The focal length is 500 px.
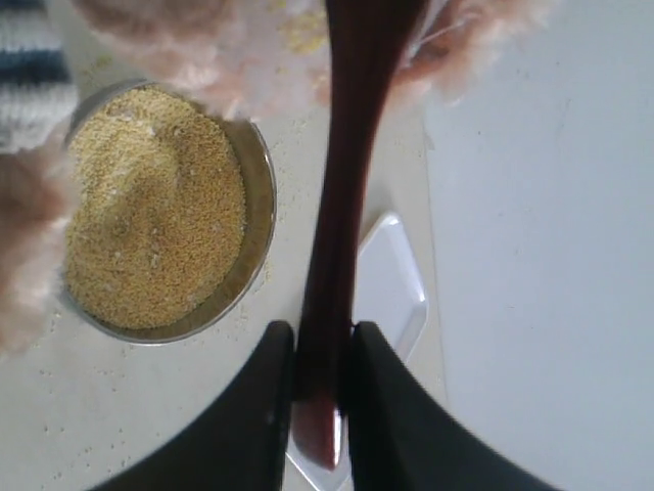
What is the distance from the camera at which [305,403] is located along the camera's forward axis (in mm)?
113

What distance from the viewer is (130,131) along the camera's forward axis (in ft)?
0.828

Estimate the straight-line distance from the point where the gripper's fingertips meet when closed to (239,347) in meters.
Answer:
0.297

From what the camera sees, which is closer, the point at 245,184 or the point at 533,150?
the point at 245,184

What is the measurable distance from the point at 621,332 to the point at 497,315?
0.141m

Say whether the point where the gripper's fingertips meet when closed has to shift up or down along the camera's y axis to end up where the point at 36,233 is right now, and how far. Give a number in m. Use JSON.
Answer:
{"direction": "up", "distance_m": 0.030}

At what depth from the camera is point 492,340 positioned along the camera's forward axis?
0.673 metres

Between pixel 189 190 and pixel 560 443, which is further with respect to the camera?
pixel 560 443

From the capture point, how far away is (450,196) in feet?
2.041

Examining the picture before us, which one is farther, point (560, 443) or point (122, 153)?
point (560, 443)

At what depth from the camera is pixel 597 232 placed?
52.2 cm

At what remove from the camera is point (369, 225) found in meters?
0.531

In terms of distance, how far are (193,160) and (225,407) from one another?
23.7 centimetres

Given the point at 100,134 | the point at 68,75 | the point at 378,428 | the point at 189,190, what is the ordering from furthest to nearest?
1. the point at 189,190
2. the point at 100,134
3. the point at 68,75
4. the point at 378,428

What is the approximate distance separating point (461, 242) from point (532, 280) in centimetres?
9.4

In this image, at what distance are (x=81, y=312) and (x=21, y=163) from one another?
0.472ft

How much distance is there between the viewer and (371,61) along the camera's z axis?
105mm

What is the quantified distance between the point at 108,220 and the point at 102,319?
5.0cm

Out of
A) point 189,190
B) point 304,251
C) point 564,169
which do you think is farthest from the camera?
point 564,169

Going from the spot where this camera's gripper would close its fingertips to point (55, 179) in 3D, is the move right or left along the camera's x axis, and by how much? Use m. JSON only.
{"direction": "left", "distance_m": 0.057}

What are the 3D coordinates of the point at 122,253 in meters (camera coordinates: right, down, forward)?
(-0.108, 0.015, 0.270)

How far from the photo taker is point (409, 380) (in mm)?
90

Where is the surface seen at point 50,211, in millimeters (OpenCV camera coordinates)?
(-57, -3, 107)

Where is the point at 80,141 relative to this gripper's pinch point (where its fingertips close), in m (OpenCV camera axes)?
(-0.109, -0.069, 0.108)

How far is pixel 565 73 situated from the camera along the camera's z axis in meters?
0.479

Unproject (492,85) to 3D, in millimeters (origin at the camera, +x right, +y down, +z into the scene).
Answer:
(175, -145, 530)

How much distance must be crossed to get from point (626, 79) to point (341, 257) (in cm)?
44.8
